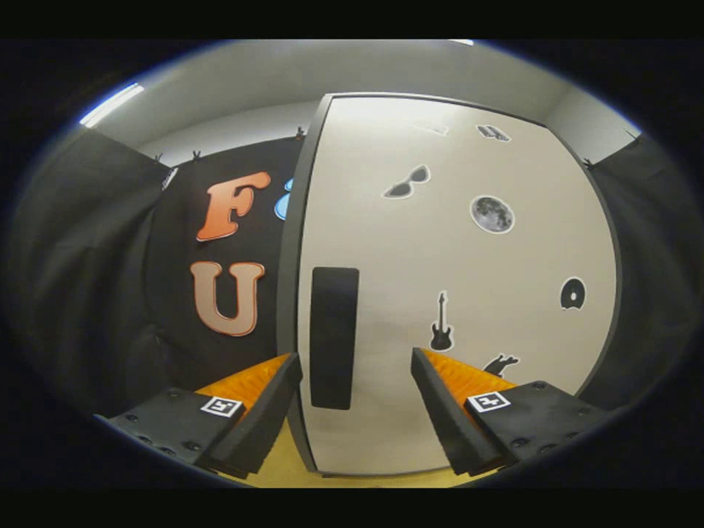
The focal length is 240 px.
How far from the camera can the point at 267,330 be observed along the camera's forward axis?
0.697 meters

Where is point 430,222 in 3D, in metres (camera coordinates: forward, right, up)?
(0.194, 0.066, 0.041)

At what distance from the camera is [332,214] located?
20.4cm

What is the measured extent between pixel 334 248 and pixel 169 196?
46.86 inches

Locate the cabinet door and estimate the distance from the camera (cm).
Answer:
(467, 293), 18.0 cm

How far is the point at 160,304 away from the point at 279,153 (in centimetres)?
86.8

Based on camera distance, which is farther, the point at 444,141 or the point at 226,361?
the point at 226,361

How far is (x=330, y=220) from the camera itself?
0.203m

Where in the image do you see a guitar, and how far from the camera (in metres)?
(440, 322), 0.178 metres

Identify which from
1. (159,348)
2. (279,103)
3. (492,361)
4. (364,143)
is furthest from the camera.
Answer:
(279,103)

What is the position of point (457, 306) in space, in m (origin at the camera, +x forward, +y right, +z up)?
(0.179, 0.085, -0.039)

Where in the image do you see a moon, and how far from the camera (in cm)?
(493,213), 19.1 cm

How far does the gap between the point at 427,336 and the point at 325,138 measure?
24.7cm

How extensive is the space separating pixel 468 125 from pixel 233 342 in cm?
89.3

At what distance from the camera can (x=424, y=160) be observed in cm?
21.0

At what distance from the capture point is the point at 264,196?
80.0 centimetres

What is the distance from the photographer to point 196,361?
0.715 m

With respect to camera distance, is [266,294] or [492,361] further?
[266,294]

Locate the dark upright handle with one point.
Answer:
(334, 336)

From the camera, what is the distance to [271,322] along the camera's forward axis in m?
0.698

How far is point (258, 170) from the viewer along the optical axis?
2.765ft
